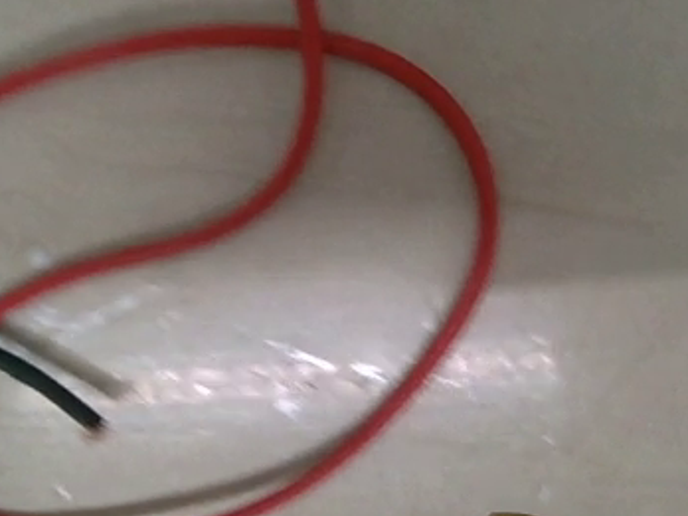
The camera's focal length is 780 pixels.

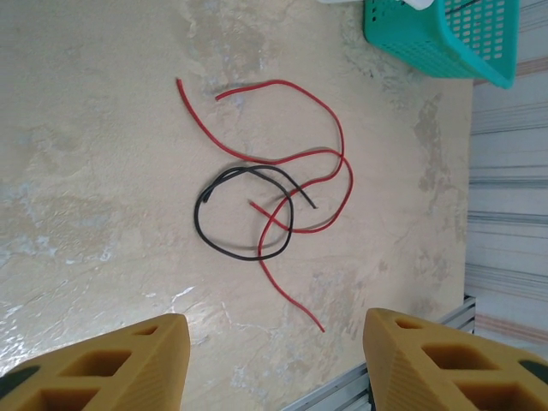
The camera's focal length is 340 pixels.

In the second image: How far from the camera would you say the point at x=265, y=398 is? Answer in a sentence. The camera's distance to the point at x=265, y=398 comes out to 326 millimetres.
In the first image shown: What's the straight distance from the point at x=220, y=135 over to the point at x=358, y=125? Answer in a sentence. In the real scene, the point at x=220, y=135 and the point at x=358, y=125 are separated by 21 millimetres, point to point.
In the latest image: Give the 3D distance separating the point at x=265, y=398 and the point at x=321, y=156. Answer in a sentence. A straight line from the point at x=265, y=398 to the point at x=321, y=156 would be 253 millimetres long.
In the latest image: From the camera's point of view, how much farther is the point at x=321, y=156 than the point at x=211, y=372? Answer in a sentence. The additional distance from the camera to the point at x=321, y=156, beyond the point at x=211, y=372, is 81 millimetres.
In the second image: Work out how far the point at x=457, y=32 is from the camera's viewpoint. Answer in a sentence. The distance from the camera to the point at x=457, y=32 is 507 millimetres.
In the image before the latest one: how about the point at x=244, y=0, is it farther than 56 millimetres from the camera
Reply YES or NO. YES
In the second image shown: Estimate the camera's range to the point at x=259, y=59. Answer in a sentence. From the lens, the point at x=259, y=59 is about 301 millimetres away.
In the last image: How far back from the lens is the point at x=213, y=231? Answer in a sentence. By my estimate, the point at x=213, y=231 is 278 millimetres from the camera.
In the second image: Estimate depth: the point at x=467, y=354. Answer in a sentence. The camera's distance to the point at x=467, y=354 comes out to 69 millimetres.
